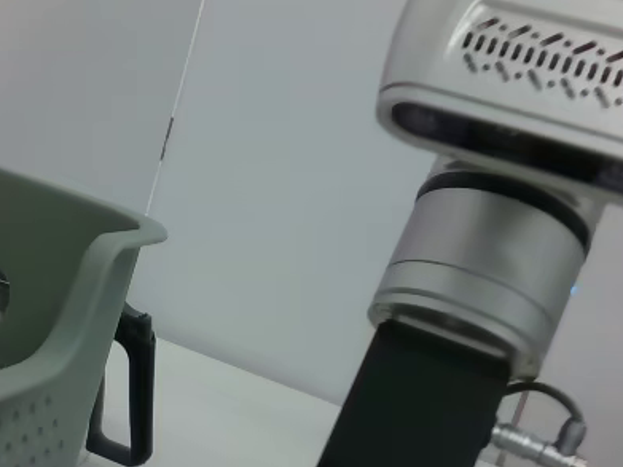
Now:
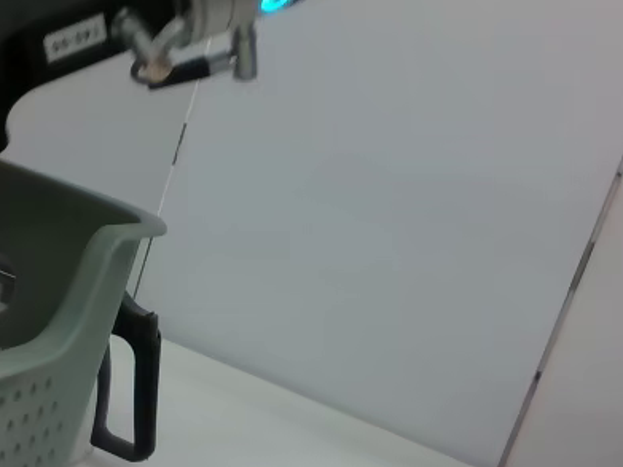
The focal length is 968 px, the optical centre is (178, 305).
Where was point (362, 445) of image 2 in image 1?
hidden
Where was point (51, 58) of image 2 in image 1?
moved
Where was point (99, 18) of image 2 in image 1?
moved
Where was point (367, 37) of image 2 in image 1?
[363, 28]
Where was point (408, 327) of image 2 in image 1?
hidden
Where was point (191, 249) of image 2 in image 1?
[190, 248]
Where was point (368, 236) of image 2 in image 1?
[369, 231]
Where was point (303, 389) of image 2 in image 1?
[306, 388]
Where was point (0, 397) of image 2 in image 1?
out of view
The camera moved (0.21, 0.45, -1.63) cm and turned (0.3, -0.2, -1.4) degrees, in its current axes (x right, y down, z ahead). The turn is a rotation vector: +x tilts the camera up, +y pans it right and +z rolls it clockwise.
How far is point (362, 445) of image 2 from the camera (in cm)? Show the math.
In image 1: hidden, so can't triangulate
Depth by eye ≈ 82.3 cm
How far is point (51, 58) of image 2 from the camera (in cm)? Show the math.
In image 1: it moved, so can't triangulate
Depth by eye ≈ 35.3 cm
